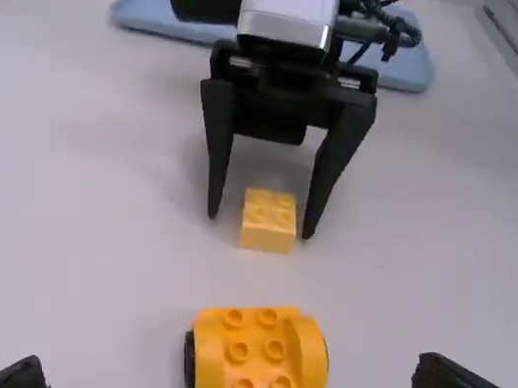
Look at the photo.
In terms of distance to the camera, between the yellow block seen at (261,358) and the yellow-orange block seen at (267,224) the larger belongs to the yellow-orange block.
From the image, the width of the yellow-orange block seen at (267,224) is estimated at 0.030 m.
